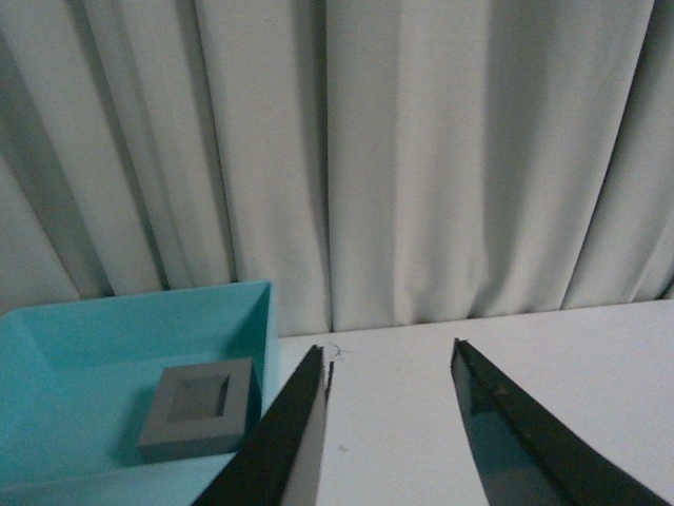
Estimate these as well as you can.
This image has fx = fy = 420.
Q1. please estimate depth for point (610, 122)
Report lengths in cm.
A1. Approx. 42.1 cm.

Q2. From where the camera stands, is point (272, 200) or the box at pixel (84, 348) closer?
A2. Point (272, 200).

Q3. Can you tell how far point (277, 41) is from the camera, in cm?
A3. Approx. 38.0 cm.

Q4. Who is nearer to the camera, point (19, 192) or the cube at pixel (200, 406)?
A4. The cube at pixel (200, 406).

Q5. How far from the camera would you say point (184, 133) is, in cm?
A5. Approx. 41.0 cm.

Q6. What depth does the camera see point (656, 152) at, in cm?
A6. Approx. 44.6 cm.

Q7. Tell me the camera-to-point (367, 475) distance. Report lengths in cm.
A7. Approx. 40.5 cm.

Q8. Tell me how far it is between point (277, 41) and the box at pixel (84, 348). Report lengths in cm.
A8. Approx. 44.1 cm.

